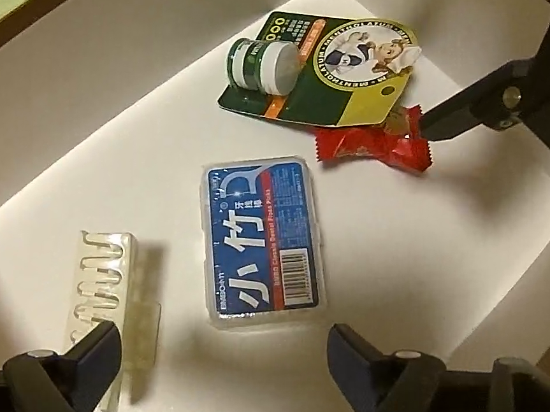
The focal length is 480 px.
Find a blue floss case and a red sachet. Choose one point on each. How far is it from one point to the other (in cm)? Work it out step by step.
Blue floss case: pixel (266, 242), depth ≈ 22.6 cm
Red sachet: pixel (368, 148), depth ≈ 25.0 cm
Gap across the image ≈ 7.6 cm
Depth gap = 25.0 − 22.6 = 2.4 cm
Total distance = √(gap across the image² + depth gap²) = √(7.6² + 2.4²) = 8.0 cm
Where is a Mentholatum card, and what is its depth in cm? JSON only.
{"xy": [323, 72], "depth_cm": 26.9}
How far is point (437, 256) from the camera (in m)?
0.25
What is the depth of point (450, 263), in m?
0.24
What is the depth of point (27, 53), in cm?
20.4
